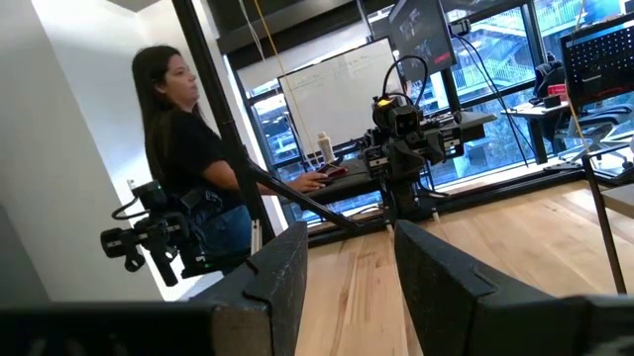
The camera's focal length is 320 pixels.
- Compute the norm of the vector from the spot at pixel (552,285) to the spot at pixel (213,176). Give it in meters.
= 0.867
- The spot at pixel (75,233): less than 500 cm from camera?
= yes
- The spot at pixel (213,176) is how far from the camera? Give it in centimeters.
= 98.5
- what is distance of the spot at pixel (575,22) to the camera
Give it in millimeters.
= 2855
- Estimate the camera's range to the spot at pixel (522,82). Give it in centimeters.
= 311.9
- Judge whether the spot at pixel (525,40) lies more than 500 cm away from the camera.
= no
